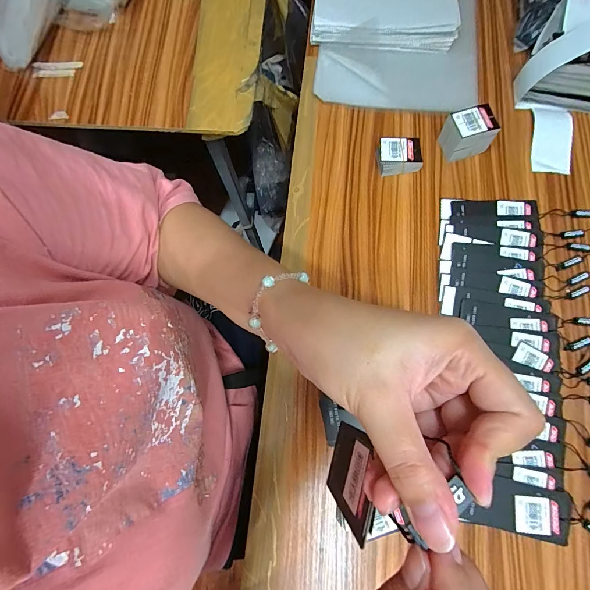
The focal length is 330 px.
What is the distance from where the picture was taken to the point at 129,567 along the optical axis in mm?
191

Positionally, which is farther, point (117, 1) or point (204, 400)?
point (117, 1)

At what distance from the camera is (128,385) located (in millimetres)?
209

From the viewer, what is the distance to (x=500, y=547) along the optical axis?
0.324 m

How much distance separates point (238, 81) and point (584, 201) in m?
0.502

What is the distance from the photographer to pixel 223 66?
0.496 m

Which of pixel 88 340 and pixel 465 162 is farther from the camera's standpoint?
pixel 465 162

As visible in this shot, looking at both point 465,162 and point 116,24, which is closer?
point 465,162

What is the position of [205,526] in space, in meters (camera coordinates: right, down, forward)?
(-0.068, 0.178, 0.249)

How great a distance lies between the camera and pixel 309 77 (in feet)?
1.591

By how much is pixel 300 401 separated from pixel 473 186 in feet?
1.169

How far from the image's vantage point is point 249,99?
47.7 cm

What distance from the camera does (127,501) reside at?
20.7 centimetres

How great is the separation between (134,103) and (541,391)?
2.140 feet

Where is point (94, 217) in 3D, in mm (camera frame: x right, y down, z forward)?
(-139, -54, 226)

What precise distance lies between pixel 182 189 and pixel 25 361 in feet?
0.626

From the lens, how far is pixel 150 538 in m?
0.205

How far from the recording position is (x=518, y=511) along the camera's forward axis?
33.0 cm

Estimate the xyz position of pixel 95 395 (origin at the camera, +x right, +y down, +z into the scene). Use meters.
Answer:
(-0.118, 0.060, 0.192)

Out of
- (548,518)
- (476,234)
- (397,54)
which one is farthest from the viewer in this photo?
(397,54)

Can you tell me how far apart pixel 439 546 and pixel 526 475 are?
0.314 m

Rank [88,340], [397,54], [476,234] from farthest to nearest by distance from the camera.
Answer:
[397,54] → [476,234] → [88,340]

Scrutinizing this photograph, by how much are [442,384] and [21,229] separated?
228 millimetres
